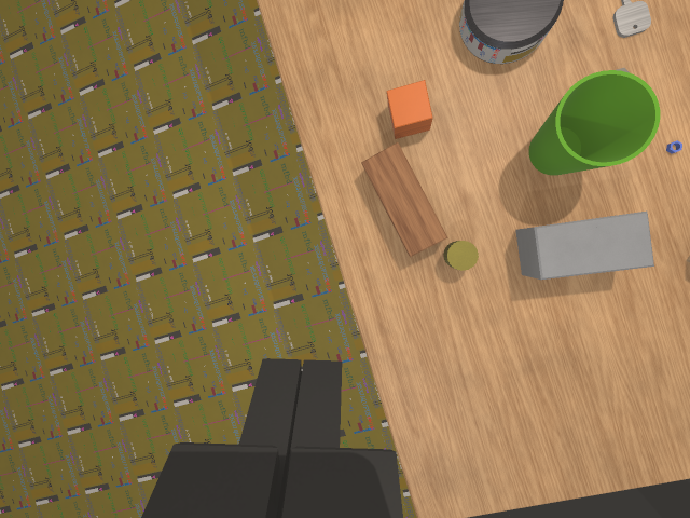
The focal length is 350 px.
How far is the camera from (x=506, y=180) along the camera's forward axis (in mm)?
352

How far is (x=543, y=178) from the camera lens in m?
0.346

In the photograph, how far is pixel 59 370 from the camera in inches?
54.26

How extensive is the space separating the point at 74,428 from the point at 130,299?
22.85 inches

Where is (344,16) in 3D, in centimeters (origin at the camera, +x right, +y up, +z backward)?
(-0.1, 25.7, -37.1)

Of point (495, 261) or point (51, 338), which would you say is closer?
point (495, 261)

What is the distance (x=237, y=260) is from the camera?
4.075ft

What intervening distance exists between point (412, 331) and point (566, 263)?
0.157 meters

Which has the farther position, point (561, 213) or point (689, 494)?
point (689, 494)

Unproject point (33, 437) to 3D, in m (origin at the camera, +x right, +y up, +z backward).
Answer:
(-1.253, -0.719, -1.410)

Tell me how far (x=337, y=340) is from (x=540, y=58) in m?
0.999

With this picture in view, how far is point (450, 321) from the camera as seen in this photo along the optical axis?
366mm

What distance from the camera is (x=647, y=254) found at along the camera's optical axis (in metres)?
0.288

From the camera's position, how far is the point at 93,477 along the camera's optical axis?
54.03 inches

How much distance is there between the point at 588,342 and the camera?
34.5cm

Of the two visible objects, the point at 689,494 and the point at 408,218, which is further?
the point at 689,494

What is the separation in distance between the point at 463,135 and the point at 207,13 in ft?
4.218
